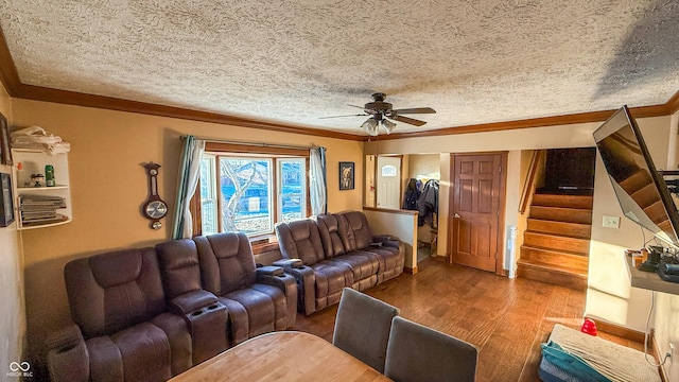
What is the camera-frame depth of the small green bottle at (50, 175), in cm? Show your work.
Edge pixels: (48, 164), (50, 186)
Physical size parallel to the image plane ≈ 17.4 cm
Apparent size = √((50 - 48)² + (186 - 164)²) = 22 px
Focal length ≈ 290 px
Distance = focal length × physical size / apparent size = 290 × 17.4 / 22 = 229.4 cm
